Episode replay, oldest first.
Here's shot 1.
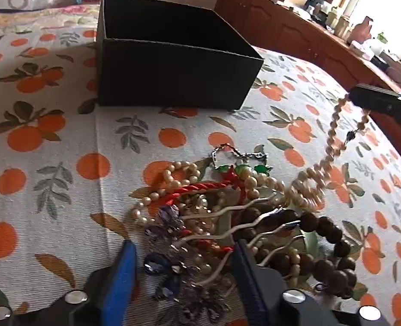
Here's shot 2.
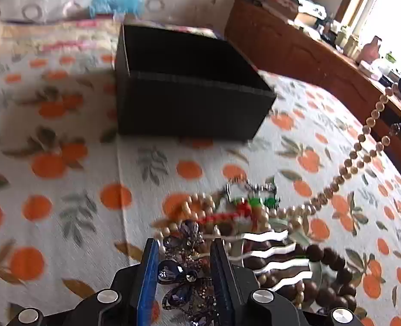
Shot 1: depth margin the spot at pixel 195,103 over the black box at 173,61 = 39 mm.
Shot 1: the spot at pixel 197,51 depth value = 177 mm.
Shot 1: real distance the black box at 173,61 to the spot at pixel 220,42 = 103 mm.
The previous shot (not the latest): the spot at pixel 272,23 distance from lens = 1564 mm.
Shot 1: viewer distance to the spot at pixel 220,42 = 257 mm.
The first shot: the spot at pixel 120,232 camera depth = 129 mm.
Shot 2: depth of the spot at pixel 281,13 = 1596 mm.
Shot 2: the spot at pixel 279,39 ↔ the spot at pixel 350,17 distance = 668 mm.
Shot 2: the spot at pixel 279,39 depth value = 1630 mm.
